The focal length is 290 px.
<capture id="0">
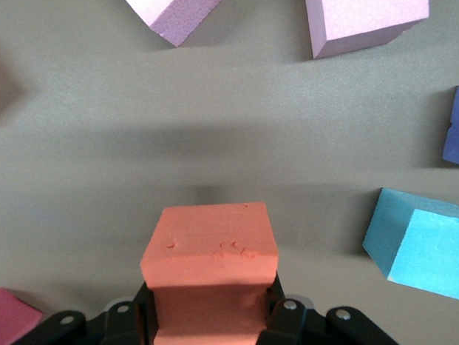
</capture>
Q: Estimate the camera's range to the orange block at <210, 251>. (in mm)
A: ~128 mm
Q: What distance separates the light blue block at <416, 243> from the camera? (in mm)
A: ~199 mm
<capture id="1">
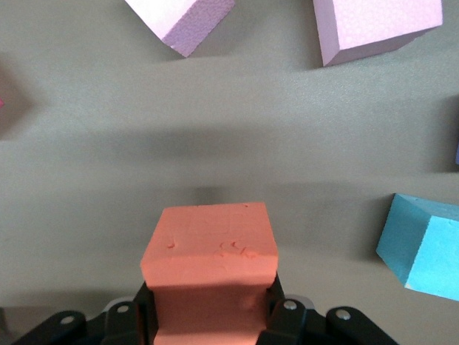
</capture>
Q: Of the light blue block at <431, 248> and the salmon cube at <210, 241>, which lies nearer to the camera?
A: the salmon cube
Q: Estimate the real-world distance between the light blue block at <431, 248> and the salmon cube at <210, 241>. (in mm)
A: ~165 mm
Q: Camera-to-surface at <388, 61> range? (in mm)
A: ~229 mm
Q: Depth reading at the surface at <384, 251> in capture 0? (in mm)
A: ~221 mm
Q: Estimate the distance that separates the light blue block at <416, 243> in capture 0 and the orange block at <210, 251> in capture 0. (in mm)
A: ~159 mm
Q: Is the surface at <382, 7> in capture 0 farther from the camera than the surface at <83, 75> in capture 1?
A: no
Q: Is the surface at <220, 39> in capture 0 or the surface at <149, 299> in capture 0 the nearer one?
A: the surface at <149, 299> in capture 0
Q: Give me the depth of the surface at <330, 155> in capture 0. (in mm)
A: ~252 mm
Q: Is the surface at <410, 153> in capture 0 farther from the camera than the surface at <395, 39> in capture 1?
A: yes
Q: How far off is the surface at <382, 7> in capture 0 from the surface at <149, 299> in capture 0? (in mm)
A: ~206 mm
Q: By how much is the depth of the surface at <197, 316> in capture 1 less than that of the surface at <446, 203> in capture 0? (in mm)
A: 105 mm
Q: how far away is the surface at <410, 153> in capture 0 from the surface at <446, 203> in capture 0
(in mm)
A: ~52 mm
